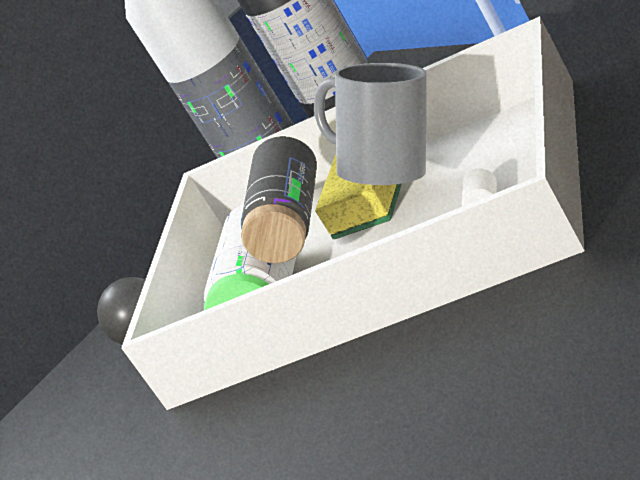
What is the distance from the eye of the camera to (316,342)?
130.3 cm

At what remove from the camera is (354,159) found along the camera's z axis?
1378mm

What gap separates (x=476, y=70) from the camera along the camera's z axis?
147.2 centimetres

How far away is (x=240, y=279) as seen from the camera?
1.33m

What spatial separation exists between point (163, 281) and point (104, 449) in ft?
0.56

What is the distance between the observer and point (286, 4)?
158.9 centimetres

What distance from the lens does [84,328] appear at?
6.428 feet

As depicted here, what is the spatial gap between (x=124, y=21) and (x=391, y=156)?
2.349 ft

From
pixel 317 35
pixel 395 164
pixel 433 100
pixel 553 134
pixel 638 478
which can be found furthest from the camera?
pixel 317 35

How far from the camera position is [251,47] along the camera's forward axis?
3262 mm

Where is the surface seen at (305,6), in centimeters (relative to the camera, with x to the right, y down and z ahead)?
(-1.5, -24.4, 159.6)

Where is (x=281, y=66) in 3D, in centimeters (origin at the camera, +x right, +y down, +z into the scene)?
(-4.1, -18.6, 164.2)

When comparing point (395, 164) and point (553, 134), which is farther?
point (395, 164)

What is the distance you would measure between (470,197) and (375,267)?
0.13m

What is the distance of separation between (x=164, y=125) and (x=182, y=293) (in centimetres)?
60.4

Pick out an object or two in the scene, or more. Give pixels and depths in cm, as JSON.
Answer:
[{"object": "mug", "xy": [377, 122], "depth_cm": 135.8}, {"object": "cylinder", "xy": [478, 186], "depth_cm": 133.1}]

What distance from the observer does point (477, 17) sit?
12.729 feet

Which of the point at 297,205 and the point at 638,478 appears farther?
the point at 297,205
